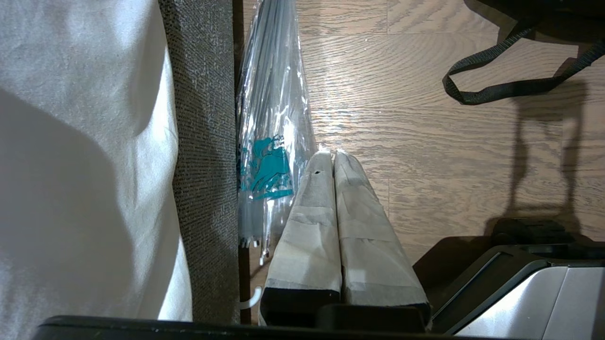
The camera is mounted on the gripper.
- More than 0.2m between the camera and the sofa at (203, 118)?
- Yes.
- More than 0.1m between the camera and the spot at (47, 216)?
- Yes.
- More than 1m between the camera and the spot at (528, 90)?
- No.
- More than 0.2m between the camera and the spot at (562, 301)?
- Yes.
